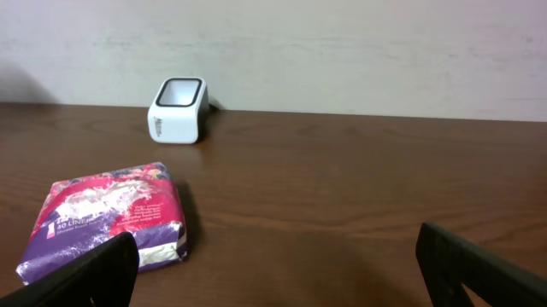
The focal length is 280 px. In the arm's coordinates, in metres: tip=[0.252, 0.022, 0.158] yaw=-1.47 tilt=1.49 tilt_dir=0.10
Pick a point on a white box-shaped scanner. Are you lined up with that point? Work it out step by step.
White box-shaped scanner: pixel (179, 107)
Where the gripper would land if lowered vertically: below the image
Offset right in the image ≈ -0.159 m
Offset up in the image ≈ 0.380 m
Image right, in the arm's axes = (cos(yaw), sin(yaw)) = (cos(-1.47), sin(-1.47)) = (0.101, -0.995)
Image up, in the arm's axes = (-sin(yaw), cos(yaw)) = (0.995, 0.101)
Move = offset right × image right + offset up × image up = -0.159 × (0.101, -0.995) + 0.380 × (0.995, 0.101) = (0.362, 0.197) m
Target = tip + move = (0.252, 0.022) + (0.362, 0.197) = (0.614, 0.219) m
Length of the move = √(0.362² + 0.197²) = 0.412 m
Lined up (within 0.02 m)? 0.412 ≥ 0.02, so no
